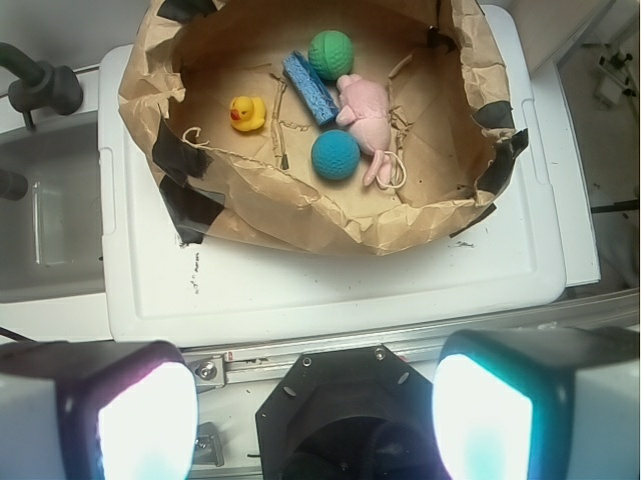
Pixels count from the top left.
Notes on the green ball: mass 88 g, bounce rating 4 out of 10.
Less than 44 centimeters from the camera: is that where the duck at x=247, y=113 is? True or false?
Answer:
True.
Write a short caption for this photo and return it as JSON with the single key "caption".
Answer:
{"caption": "Small toys in an open brown paper bag, seen from above by a gripper camera"}
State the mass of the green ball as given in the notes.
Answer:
88 g
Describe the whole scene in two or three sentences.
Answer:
A crumpled brown paper bag, patched with black tape, sits open on a white plastic surface and holds a yellow rubber duck, a green ball, a blue ball, a blue block-like item and a pink plush toy, along with some twig-like pieces. To the left is a grey sink-like basin with a dark tap. Along the bottom are dark gripper parts with two brightly glowing pads.
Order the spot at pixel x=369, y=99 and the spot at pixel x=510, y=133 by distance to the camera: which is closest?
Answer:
spot at pixel x=510, y=133
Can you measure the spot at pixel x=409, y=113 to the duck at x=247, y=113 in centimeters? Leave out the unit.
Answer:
12.8
